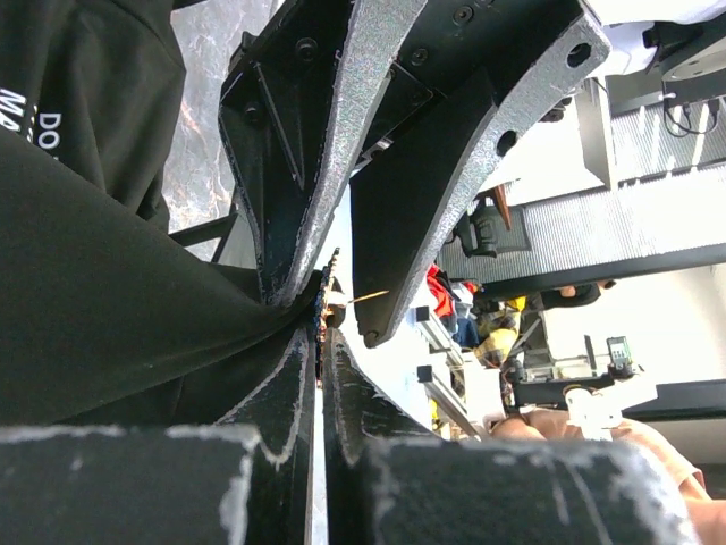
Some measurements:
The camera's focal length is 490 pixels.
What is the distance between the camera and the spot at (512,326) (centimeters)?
158.0 centimeters

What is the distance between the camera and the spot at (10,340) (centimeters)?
15.0 centimeters

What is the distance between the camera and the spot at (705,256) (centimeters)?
399.0 centimeters

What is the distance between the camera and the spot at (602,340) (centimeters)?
448.8 centimeters

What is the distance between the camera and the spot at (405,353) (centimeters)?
79.6 centimeters

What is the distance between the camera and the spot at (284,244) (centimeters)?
14.4 centimeters

